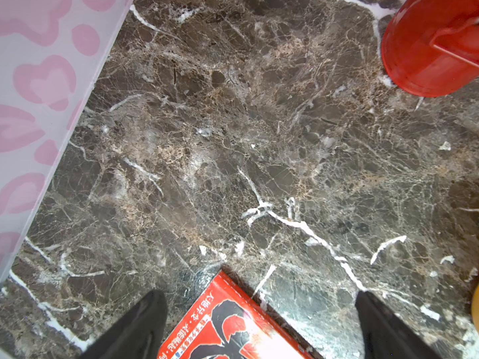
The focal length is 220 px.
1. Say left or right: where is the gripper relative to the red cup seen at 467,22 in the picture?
left
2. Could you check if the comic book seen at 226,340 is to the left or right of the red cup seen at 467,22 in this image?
left
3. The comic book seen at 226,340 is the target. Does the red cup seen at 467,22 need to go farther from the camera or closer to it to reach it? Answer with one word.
farther
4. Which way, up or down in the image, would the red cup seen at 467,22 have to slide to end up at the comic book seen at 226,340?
down
